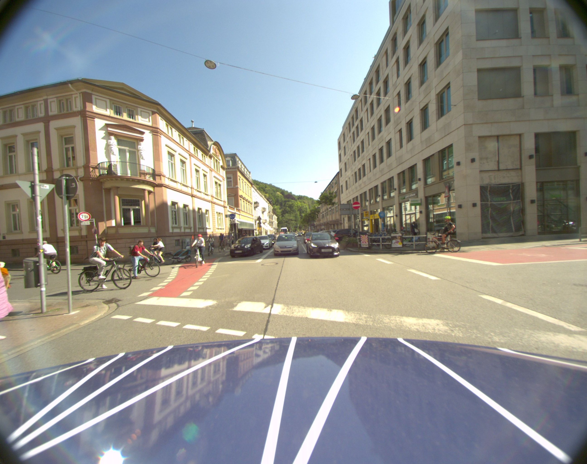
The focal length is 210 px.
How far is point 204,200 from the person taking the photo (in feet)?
79.7

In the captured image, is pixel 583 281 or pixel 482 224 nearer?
pixel 583 281

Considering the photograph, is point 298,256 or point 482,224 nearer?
point 298,256

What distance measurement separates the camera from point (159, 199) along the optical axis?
53.4 ft

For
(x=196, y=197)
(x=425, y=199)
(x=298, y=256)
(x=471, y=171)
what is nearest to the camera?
(x=298, y=256)

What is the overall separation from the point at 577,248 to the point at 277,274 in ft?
50.5

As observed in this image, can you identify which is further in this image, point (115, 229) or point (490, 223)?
point (490, 223)

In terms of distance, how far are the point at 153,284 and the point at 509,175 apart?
23.9 metres

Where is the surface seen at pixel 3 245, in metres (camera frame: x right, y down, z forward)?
(-21.42, 0.85, 15.16)

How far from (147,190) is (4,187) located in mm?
10325

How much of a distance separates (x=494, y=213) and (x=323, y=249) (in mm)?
14083

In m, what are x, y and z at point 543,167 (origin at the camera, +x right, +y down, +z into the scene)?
(18.72, -5.04, 15.50)

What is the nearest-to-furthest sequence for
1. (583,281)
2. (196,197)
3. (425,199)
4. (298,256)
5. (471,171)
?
1. (583,281)
2. (298,256)
3. (471,171)
4. (425,199)
5. (196,197)

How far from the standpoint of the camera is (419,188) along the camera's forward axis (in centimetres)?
2108

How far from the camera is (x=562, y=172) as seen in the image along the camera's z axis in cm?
1542

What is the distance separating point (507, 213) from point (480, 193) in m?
2.71

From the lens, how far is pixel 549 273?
6413 millimetres

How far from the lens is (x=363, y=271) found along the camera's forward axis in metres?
7.96

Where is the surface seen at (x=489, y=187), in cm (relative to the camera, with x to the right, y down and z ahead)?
(1474, -353, 1556)

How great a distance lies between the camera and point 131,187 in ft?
46.6

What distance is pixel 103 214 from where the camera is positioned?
1425 cm

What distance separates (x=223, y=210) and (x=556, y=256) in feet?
103

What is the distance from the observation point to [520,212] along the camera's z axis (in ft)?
51.0
